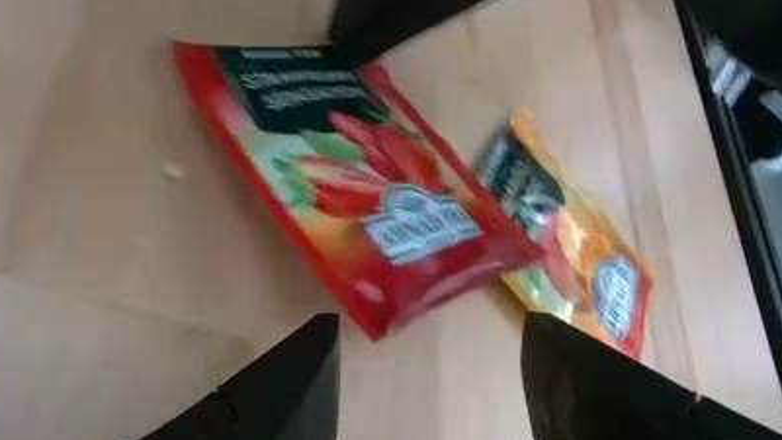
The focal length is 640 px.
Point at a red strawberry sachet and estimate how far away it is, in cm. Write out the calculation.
Pixel: (397, 225)
Edges: (245, 48), (456, 294)
Size in the image = sqrt((456 - 245)^2 + (294 - 48)^2) = 324 px
Physical size ≈ 7.4 cm
Depth = focal length * physical size / size in the image = 640 * 7.4 / 324 = 14.6 cm
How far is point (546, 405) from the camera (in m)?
0.093
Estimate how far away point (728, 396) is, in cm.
23.0
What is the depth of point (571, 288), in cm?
18.2
